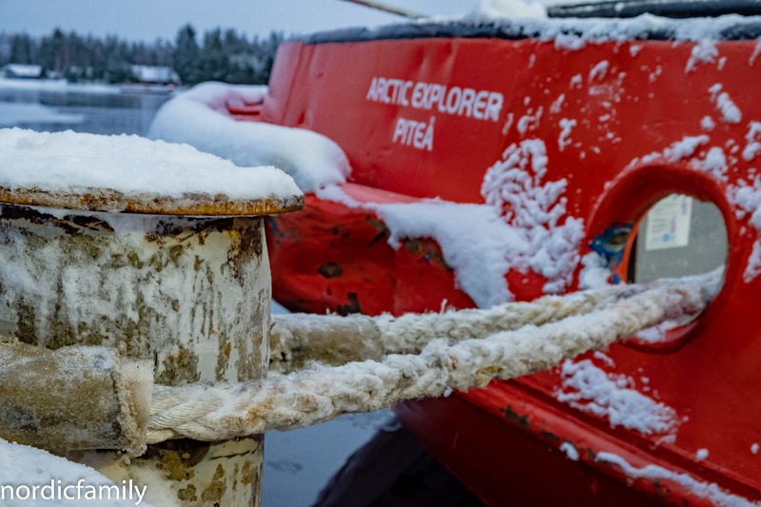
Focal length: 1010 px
- what is distance of the frost-covered rope at pixel [409, 373] to the camera
(a) 1.9 feet
(b) 3.4 feet
(c) 6.0 feet
- c
- please estimate depth for pixel [706, 143]
(a) 7.5 feet
(b) 4.9 feet
(c) 3.3 feet
(d) 2.2 feet
- a
- Depth of pixel [73, 357] from the viewer?
(a) 46.7 feet
(b) 5.5 feet
(c) 11.2 feet
(d) 22.9 feet
- b
- 3 feet: is pixel [239, 363] farther than that from the camera?
(a) Yes
(b) No
- a
